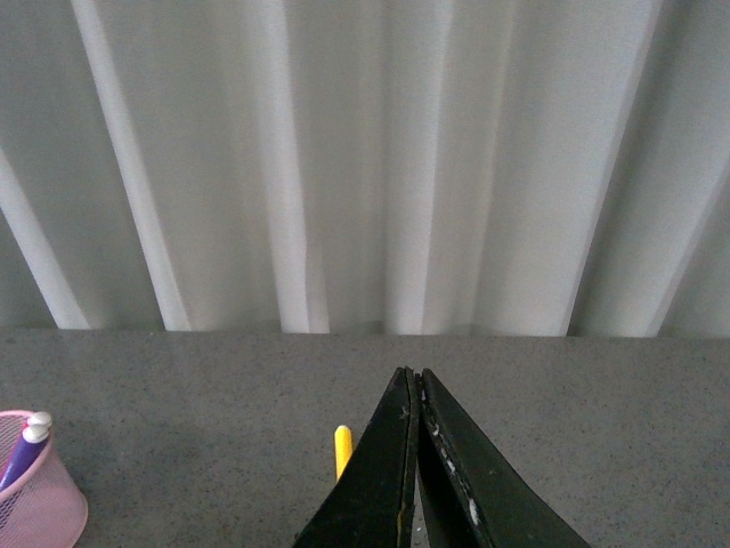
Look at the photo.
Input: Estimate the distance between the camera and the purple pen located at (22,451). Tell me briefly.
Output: 11.8in or so.
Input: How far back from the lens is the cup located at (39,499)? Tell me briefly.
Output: Somewhere near 12.2in.
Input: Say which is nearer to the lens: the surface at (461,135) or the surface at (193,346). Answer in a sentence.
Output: It looks like the surface at (461,135) is nearer.
